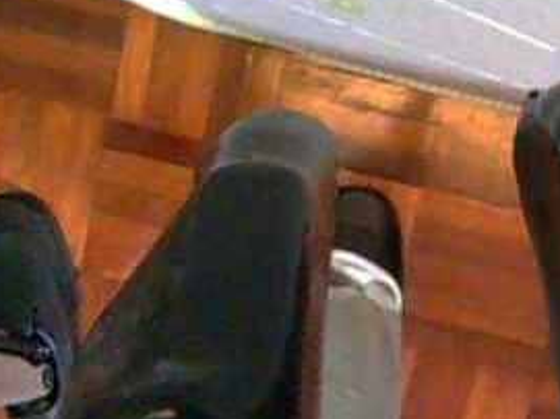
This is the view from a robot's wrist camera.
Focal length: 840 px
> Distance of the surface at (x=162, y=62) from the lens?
68 cm.
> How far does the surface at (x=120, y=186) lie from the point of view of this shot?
70 cm.
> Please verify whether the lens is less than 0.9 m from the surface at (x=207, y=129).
Yes.
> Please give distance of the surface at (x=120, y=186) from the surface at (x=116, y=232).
4 cm.
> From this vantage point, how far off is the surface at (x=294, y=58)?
66 cm.
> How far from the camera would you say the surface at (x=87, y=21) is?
69 cm.
